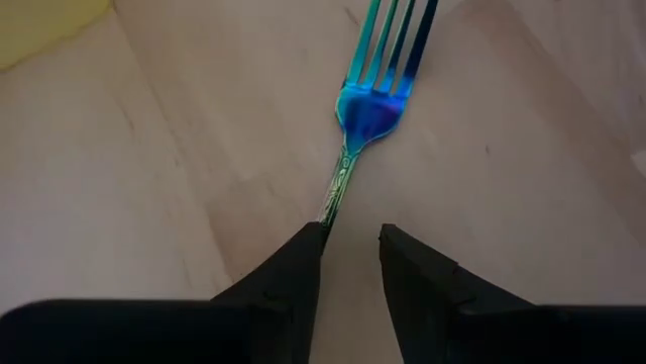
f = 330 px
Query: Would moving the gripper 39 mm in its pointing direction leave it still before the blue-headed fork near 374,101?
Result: no
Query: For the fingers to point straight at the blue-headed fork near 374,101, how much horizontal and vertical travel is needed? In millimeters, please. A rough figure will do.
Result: The offset is 7 mm to the right and 44 mm up.
